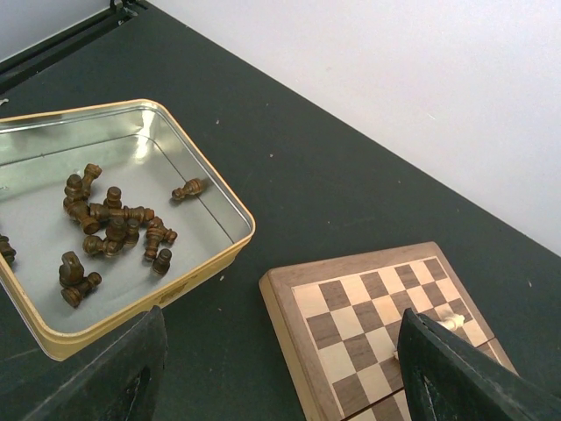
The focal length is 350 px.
> What's the distance to point column 396, row 24 from the camera position?
Point column 396, row 24 sits about 53 cm away.
> In this picture, how far from the camera is point column 209, row 262?
Estimated at 28 cm.
> Which is at less depth: point column 540, row 401 or point column 439, row 243?
Point column 540, row 401 is the nearer one.
> Camera distance of point column 283, row 172?
I'd say 47 cm.
> From where this photo was taken, how far away is point column 500, row 325?
50 cm from the camera.
